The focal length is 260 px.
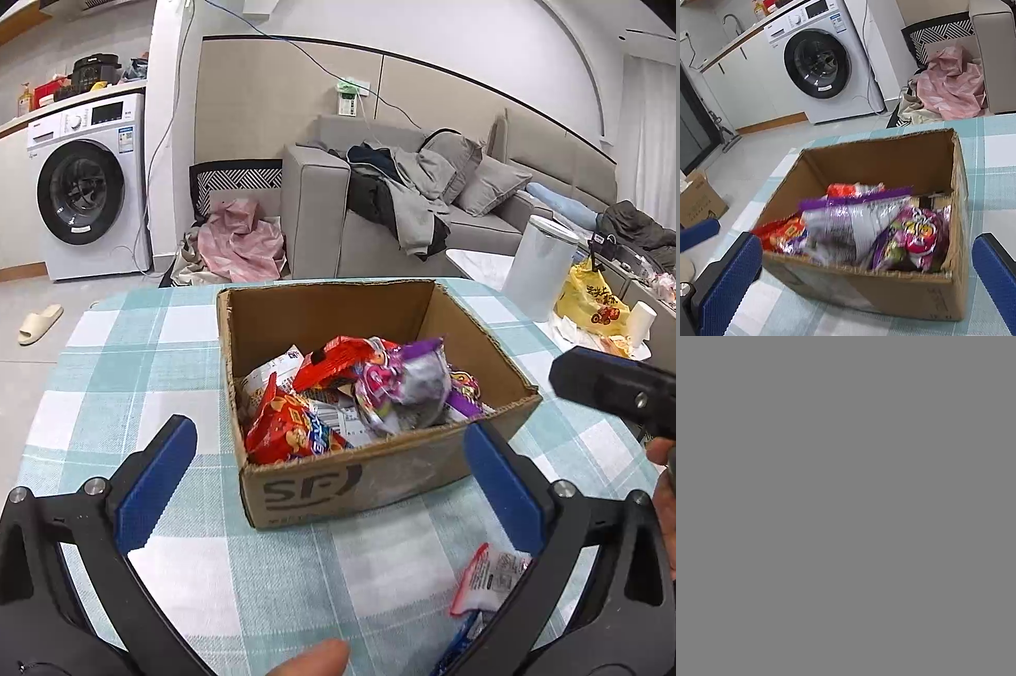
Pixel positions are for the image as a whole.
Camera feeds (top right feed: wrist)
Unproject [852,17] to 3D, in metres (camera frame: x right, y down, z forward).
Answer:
(0.015, -0.864, 1.286)

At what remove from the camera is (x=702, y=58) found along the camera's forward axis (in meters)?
2.294

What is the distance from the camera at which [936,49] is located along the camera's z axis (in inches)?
65.74

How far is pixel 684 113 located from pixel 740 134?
71.2 cm

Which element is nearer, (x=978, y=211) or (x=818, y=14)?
(x=978, y=211)

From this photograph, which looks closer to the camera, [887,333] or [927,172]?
[887,333]

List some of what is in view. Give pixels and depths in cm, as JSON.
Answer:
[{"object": "pink cloth", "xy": [951, 89], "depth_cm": 139.2}]

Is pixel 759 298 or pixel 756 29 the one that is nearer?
pixel 759 298

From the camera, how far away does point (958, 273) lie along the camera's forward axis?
13.3 cm

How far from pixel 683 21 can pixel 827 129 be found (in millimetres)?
2120

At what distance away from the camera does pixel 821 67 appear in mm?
1668

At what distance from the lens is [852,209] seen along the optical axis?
7.39 inches

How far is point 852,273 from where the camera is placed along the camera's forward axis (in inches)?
6.17

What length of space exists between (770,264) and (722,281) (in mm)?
156

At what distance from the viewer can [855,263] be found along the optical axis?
18.5 centimetres

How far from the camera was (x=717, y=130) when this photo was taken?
8.379 ft

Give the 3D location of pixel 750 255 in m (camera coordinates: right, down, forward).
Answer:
(-0.043, 0.038, 0.100)

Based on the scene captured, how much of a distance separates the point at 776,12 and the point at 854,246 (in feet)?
5.797
